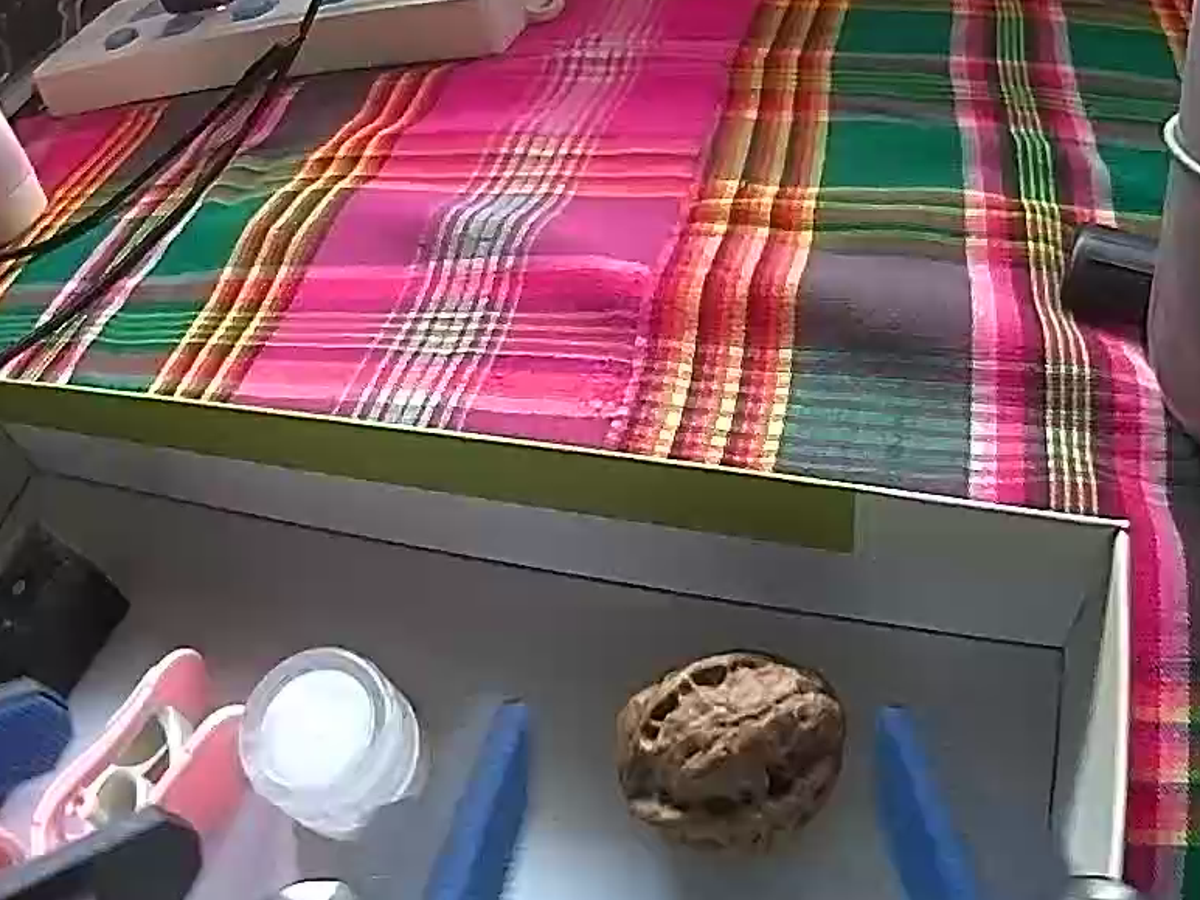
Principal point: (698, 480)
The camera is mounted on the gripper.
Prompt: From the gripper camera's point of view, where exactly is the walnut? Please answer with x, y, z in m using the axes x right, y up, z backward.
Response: (0.004, -0.033, -0.116)

